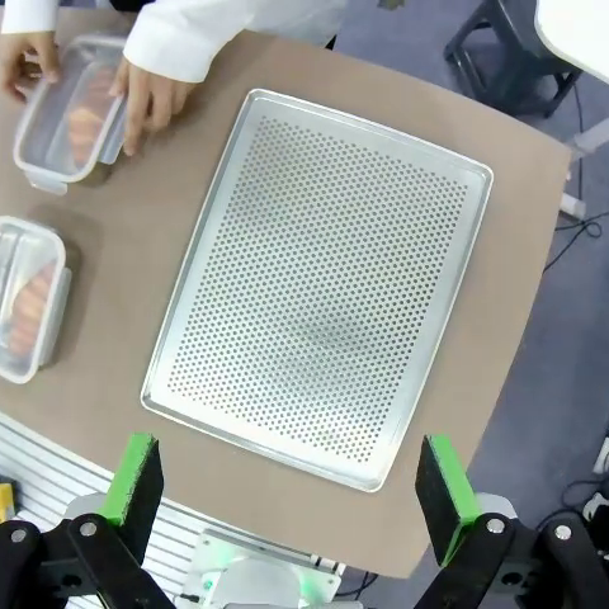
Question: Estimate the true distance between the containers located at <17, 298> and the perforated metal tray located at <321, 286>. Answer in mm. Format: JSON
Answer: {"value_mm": 381}

